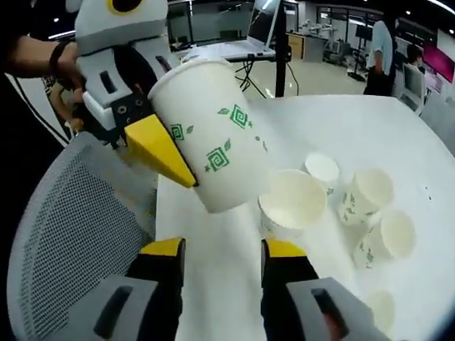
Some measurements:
Across, is the paper cup at (212, 135) bigger than 3 centimeters? Yes.
Let me know the depth of the paper cup at (212, 135). (in cm) Round it. Approximately 9 centimeters.
